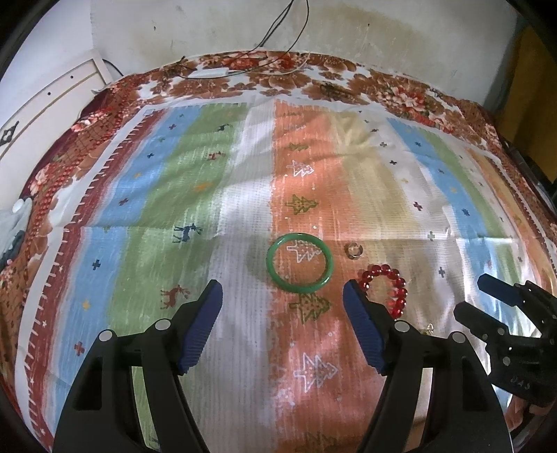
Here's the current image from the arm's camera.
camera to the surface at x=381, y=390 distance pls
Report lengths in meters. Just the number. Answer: 0.150
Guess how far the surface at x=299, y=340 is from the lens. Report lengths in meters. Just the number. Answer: 0.181
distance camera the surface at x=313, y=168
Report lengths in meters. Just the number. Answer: 0.326
